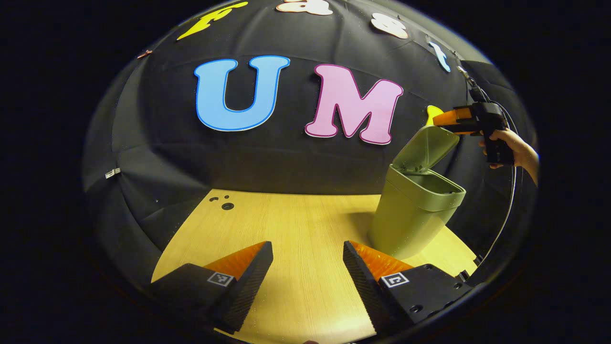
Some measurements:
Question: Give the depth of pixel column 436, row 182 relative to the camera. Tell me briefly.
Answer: Roughly 374 millimeters from the viewpoint.

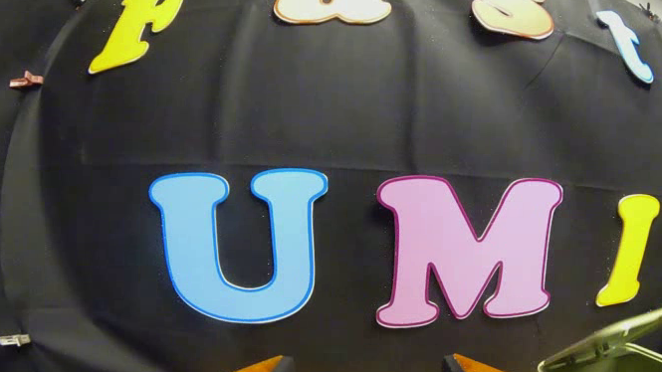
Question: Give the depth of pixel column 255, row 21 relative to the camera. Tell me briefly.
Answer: Roughly 579 millimeters from the viewpoint.

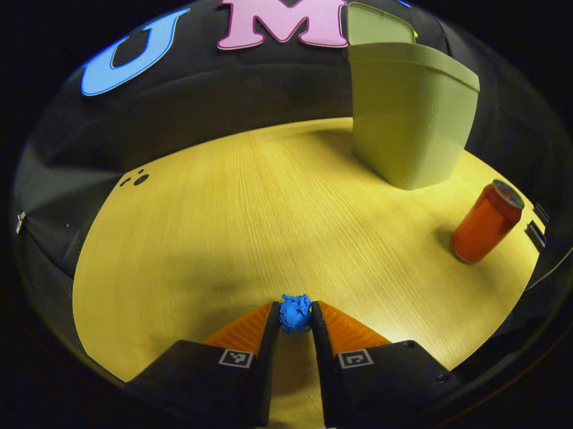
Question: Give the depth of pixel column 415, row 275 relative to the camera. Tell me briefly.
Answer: Roughly 160 millimeters from the viewpoint.

